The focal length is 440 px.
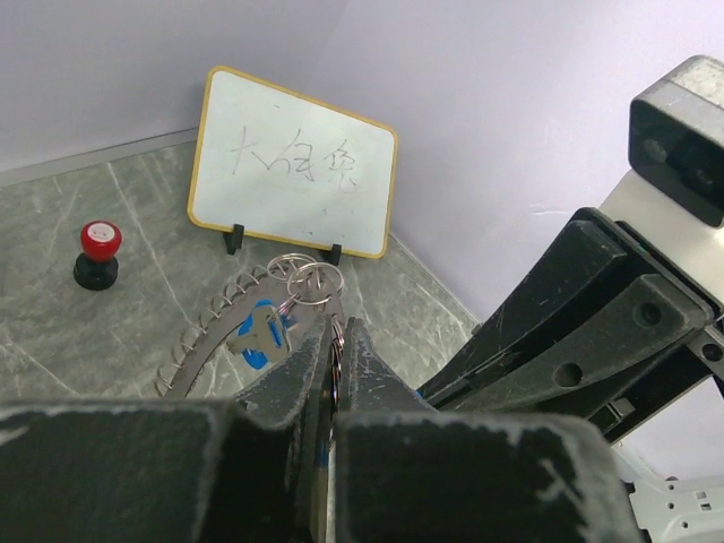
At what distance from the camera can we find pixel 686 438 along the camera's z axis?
0.723 m

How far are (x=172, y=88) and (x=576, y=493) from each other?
0.698m

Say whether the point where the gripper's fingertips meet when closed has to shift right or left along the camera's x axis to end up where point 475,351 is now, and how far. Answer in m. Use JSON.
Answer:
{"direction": "right", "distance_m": 0.044}

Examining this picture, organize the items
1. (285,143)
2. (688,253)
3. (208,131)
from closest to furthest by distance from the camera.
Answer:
(688,253) → (208,131) → (285,143)

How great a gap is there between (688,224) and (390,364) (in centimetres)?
48.9

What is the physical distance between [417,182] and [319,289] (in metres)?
0.641

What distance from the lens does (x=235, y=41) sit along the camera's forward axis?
620 mm

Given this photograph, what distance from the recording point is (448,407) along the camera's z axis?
167 mm

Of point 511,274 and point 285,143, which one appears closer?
point 285,143

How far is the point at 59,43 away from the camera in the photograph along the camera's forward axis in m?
0.449

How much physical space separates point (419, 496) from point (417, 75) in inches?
29.79

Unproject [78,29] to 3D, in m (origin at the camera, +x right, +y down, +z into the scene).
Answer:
(-0.292, -0.252, 0.452)

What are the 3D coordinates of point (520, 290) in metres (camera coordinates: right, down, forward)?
(0.063, 0.006, 0.175)

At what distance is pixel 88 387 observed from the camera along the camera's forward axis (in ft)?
1.358

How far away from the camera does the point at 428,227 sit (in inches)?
31.80

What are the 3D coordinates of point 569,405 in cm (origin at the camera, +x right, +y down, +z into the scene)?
(8.4, 5.3, 17.7)

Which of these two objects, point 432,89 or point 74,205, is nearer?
point 74,205

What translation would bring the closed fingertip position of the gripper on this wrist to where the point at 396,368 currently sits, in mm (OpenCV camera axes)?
(48, 112, 470)

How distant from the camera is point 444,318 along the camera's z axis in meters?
0.732

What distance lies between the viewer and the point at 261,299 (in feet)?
0.615

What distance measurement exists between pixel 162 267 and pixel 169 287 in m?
0.029

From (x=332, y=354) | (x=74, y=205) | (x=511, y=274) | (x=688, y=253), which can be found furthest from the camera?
(x=511, y=274)

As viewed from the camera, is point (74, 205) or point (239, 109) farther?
point (239, 109)

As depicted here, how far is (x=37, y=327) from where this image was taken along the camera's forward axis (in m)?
0.421

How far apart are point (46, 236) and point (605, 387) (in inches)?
21.22

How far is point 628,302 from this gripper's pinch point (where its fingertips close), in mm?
90

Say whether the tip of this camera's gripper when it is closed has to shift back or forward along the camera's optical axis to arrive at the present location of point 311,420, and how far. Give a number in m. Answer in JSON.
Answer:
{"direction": "back", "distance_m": 0.066}
